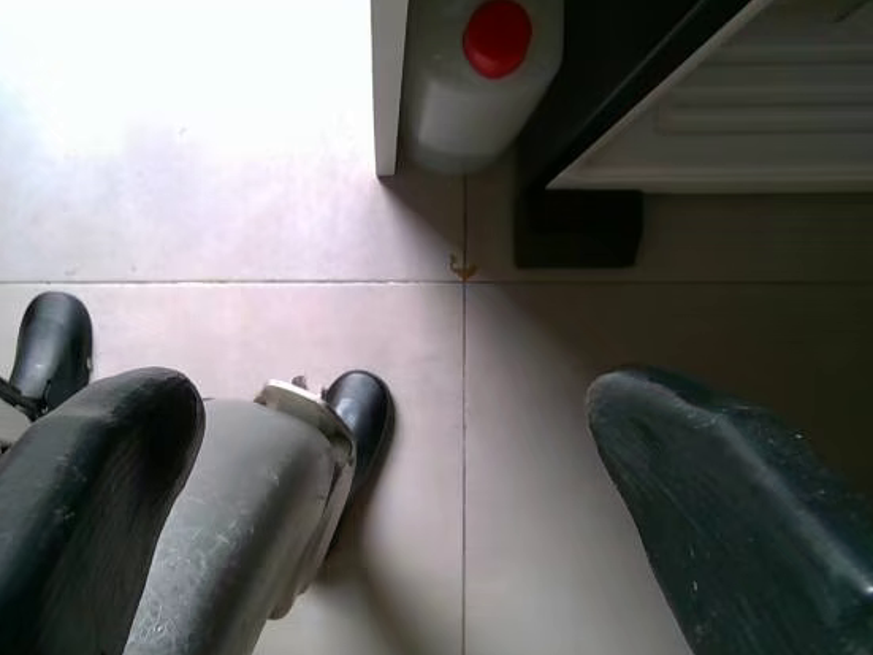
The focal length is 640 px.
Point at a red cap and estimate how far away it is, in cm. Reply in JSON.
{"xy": [487, 53], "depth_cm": 39.2}
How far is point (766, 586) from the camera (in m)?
0.06
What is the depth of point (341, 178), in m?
0.63
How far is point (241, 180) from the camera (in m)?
0.64
